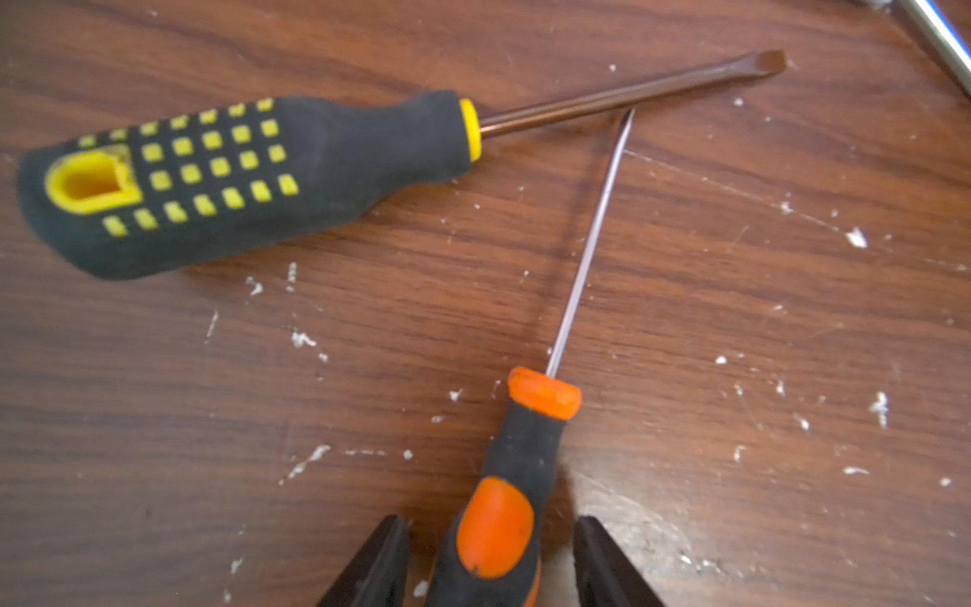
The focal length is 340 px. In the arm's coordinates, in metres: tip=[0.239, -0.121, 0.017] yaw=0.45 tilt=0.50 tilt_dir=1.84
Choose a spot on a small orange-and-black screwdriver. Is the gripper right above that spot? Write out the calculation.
Small orange-and-black screwdriver: pixel (525, 452)
Spot straight below the gripper: (486, 521)
Offset right in the image ≈ 0.008 m
Offset up in the image ≈ 0.022 m
Image right, in the arm's axes = (cos(yaw), sin(yaw)) = (cos(0.45), sin(0.45)) = (0.900, 0.435)
Image up, in the arm's axes = (-sin(yaw), cos(yaw)) = (-0.435, 0.900)
Move = offset right × image right + offset up × image up = 0.008 × (0.900, 0.435) + 0.022 × (-0.435, 0.900) = (-0.002, 0.023) m
Goal = tip + move = (0.239, -0.121) + (-0.002, 0.023) = (0.237, -0.098) m
Length of the move = √((-0.002)² + 0.023²) = 0.023 m
Lined up (within 0.02 m)? 0.023 ≥ 0.02, so no
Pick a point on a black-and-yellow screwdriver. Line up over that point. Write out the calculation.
Black-and-yellow screwdriver: pixel (237, 173)
Spot straight below the gripper: (486, 521)
Offset right in the image ≈ -0.053 m
Offset up in the image ≈ 0.079 m
Image right, in the arm's axes = (cos(yaw), sin(yaw)) = (cos(0.45), sin(0.45)) = (0.900, 0.435)
Image up, in the arm's axes = (-sin(yaw), cos(yaw)) = (-0.435, 0.900)
Move = offset right × image right + offset up × image up = -0.053 × (0.900, 0.435) + 0.079 × (-0.435, 0.900) = (-0.082, 0.048) m
Goal = tip + move = (0.239, -0.121) + (-0.082, 0.048) = (0.157, -0.073) m
Length of the move = √((-0.082)² + 0.048²) = 0.095 m
Lined up before moving (within 0.02 m)? 0.095 ≥ 0.02, so no
